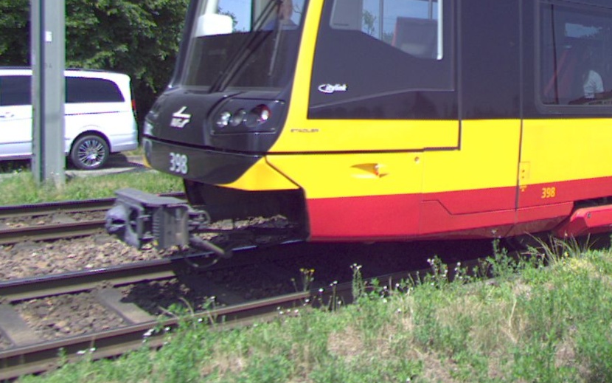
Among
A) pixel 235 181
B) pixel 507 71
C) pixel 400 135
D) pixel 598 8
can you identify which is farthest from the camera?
pixel 598 8

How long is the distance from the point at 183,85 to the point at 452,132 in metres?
1.93

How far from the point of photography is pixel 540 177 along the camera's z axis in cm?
580

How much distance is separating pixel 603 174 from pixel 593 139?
36 cm

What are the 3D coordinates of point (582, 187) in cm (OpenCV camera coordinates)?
(237, -2, 612)

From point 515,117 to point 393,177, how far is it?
3.89 ft

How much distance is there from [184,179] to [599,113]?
3.53m

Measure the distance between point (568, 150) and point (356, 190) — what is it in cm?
210

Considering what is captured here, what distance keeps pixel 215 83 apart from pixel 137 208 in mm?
930

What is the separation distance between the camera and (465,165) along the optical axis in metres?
5.39

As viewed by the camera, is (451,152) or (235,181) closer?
(235,181)

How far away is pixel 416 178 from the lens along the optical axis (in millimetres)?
5202

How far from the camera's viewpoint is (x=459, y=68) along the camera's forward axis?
207 inches

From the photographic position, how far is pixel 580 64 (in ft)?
20.3

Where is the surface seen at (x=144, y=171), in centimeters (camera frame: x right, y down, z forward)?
(-114, -15, 545)

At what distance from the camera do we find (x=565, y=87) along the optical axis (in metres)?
6.10

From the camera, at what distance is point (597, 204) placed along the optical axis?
21.1 ft

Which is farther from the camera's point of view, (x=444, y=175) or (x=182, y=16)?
(x=182, y=16)

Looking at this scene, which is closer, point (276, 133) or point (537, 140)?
point (276, 133)

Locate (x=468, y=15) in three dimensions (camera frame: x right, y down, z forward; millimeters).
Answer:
(1193, -1241, 5207)

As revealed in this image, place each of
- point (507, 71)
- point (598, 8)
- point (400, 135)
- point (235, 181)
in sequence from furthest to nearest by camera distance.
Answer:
point (598, 8) > point (507, 71) > point (400, 135) > point (235, 181)

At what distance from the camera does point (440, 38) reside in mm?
5112

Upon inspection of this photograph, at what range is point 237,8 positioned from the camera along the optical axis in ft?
16.1
